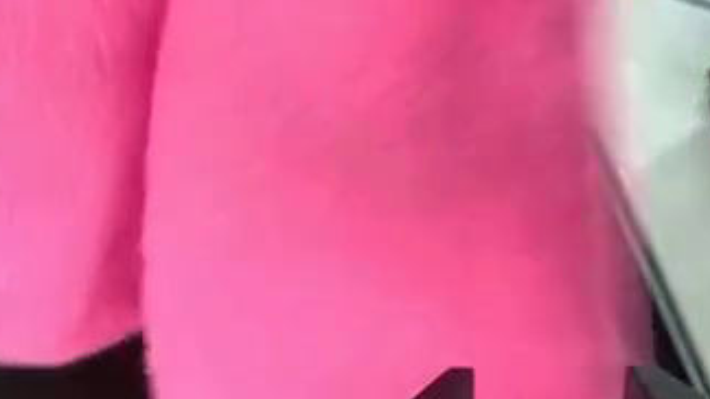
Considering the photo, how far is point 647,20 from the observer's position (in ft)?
8.195

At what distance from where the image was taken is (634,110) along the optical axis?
2.156m

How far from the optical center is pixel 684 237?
76.82 inches

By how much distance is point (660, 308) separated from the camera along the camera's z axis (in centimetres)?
36.9

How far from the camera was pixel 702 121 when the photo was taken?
2348 millimetres

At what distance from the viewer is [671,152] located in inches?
84.73

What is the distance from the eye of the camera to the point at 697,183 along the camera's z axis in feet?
7.030

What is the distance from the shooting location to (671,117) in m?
2.257
